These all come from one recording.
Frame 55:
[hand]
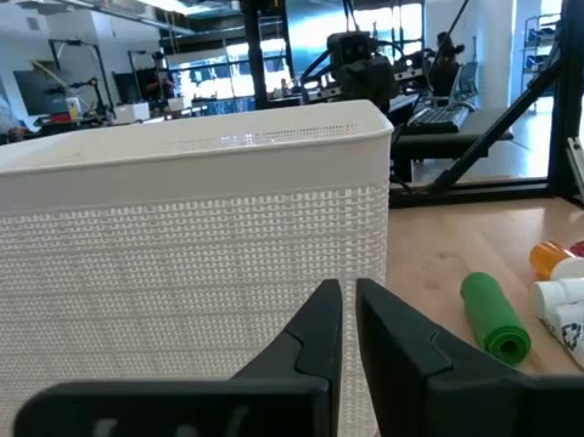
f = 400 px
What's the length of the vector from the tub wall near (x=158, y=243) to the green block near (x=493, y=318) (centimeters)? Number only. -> 29.1
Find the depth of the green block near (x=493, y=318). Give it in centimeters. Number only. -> 34.2
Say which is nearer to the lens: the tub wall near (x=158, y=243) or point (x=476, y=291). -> tub wall near (x=158, y=243)
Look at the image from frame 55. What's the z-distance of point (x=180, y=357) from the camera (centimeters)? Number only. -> 25.0
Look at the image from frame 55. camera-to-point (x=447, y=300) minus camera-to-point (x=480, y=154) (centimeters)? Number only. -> -31.6
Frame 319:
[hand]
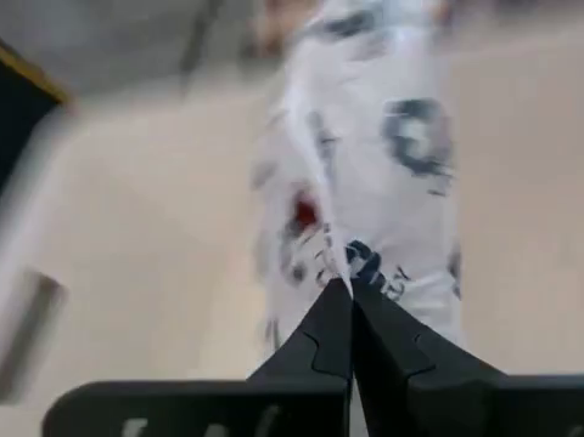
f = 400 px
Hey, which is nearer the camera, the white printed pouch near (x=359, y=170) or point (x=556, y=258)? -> white printed pouch near (x=359, y=170)
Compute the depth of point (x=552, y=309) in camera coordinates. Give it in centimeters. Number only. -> 26.9
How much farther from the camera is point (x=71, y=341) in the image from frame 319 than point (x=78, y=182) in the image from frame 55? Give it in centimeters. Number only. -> 5.0
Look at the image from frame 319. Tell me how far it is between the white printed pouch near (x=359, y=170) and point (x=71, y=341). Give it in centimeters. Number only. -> 23.8
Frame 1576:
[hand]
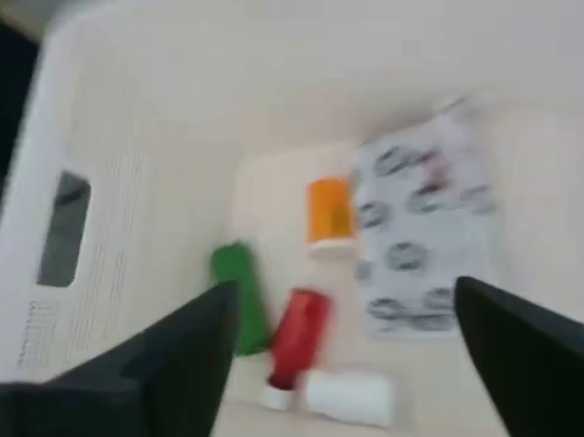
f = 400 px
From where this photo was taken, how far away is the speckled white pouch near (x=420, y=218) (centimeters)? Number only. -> 29.2
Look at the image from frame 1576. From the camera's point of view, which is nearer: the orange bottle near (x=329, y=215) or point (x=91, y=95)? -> point (x=91, y=95)
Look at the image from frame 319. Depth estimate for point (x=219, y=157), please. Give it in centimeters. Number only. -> 25.7
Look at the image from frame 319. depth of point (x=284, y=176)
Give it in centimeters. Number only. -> 12.2
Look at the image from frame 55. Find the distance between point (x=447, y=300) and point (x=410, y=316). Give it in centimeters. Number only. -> 40.2
